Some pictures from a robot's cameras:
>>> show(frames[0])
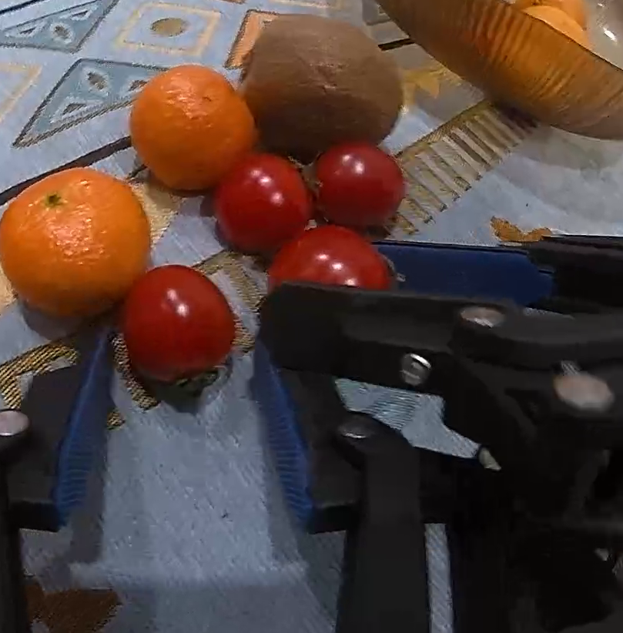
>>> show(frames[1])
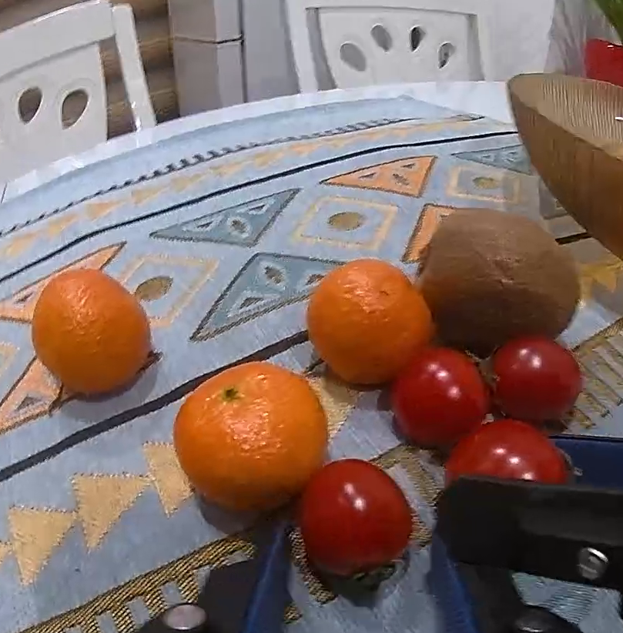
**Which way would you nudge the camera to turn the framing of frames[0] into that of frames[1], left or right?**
left

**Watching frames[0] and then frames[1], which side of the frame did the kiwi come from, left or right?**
left

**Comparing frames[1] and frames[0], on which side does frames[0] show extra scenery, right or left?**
right

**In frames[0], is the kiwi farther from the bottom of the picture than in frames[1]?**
yes

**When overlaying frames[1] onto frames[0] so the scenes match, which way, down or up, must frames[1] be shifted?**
up

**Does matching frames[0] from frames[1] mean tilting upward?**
no

